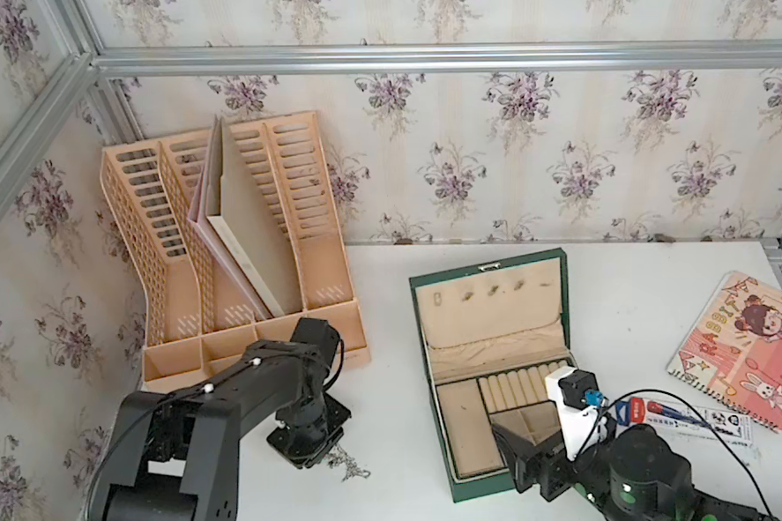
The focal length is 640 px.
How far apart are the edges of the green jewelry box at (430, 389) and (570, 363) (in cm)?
21.9
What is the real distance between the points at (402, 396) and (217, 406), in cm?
49.5
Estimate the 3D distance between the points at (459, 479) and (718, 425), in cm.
40.6
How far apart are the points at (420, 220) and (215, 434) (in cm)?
77.8
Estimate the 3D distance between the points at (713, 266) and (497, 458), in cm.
68.6
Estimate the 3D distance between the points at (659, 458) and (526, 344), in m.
0.436
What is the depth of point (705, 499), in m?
0.628
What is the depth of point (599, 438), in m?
0.701
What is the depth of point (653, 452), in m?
0.581
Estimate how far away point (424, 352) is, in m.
0.987
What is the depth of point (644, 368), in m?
1.047
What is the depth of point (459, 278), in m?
0.910
